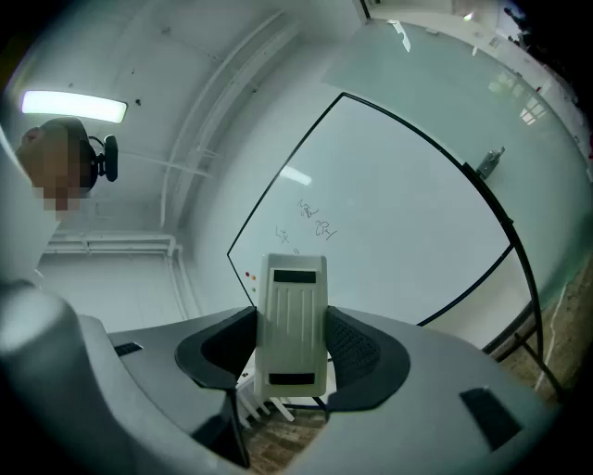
What's the depth of the eraser at pixel (x=293, y=301) in this frame? Reply in plain English.
Somewhere near 92 mm.

For this image, determine the depth of the whiteboard at pixel (x=408, y=242). Reply in plain English.
Close to 371 mm.

How far is the spot at pixel (x=212, y=299) from me, looking through this camera? Reply in plain English.
I'd estimate 1770 mm.

